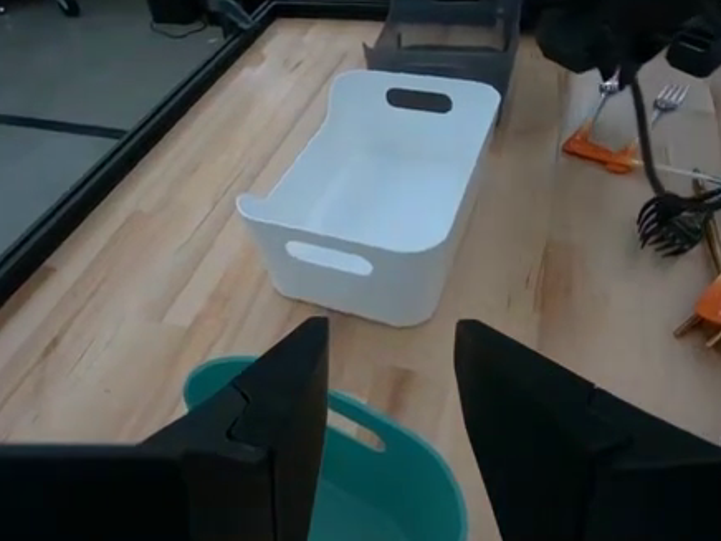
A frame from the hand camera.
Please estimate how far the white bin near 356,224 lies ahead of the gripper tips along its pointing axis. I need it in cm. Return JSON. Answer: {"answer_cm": 32.0}
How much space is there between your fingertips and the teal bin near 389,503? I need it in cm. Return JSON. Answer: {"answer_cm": 18.5}
